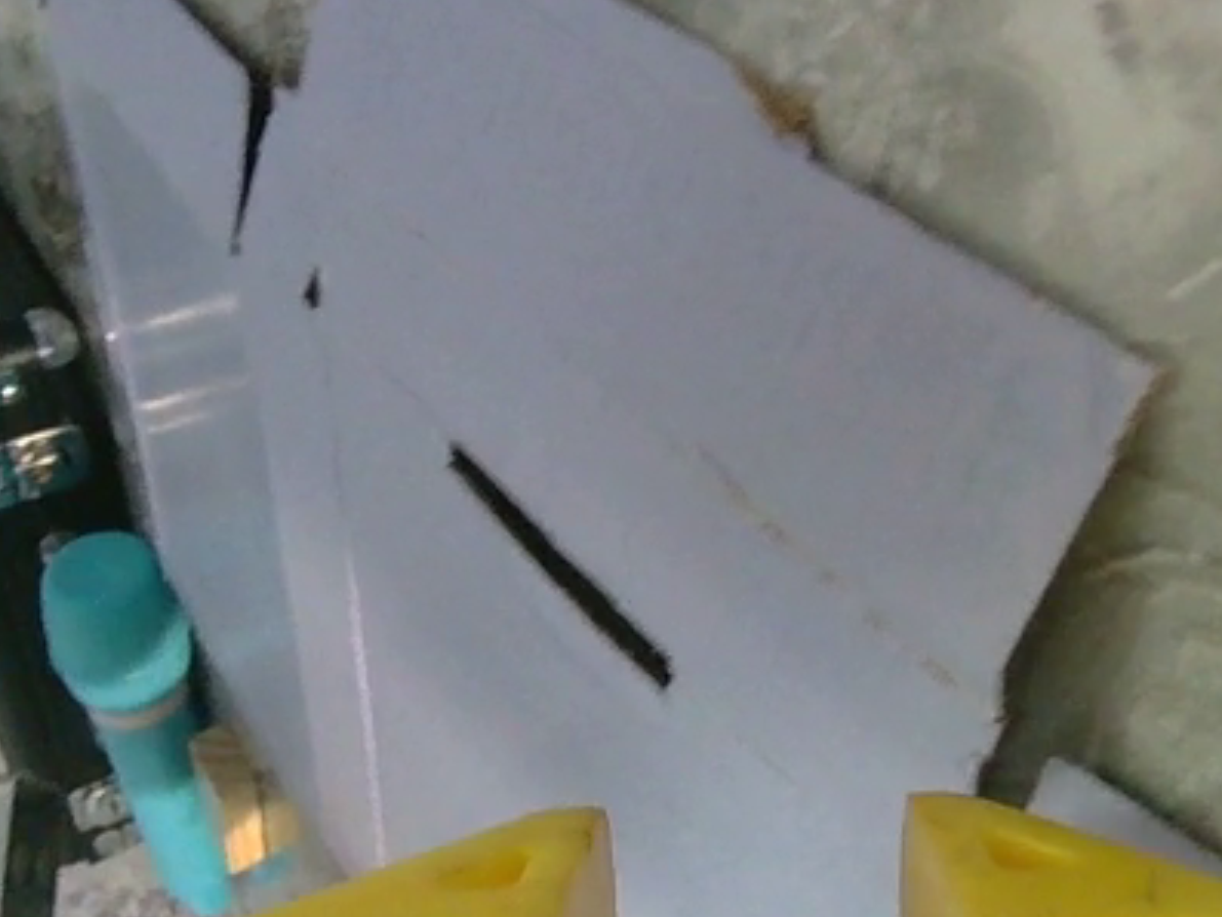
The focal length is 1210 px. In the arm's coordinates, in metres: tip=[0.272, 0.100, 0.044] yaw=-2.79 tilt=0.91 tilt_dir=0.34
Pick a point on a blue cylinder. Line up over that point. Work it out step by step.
Blue cylinder: at (115, 626)
Going straight down, the gripper lands at: (1008, 708)
Error right in the image ~ -0.364 m
Error up in the image ~ -0.173 m (as if seen from straight overhead; perspective puts the point's pixel above the landing spot)
Image right, in the arm's axes = (cos(yaw), sin(yaw)) = (cos(-2.79), sin(-2.79)) = (-0.939, -0.344)
Image up, in the arm's axes = (-sin(yaw), cos(yaw)) = (0.344, -0.939)
Move = error right * image right + error up * image up = -0.364 * (-0.939, -0.344) + (-0.173) * (0.344, -0.939) = (0.282, 0.288) m
Goal = tip + move = (0.272, 0.100) + (0.282, 0.288) = (0.554, 0.388) m
Distance to move = sqrt(0.282**2 + 0.288**2) = 0.403 m
Lined up already (within 0.02 m)? 0.403 >= 0.02, so no
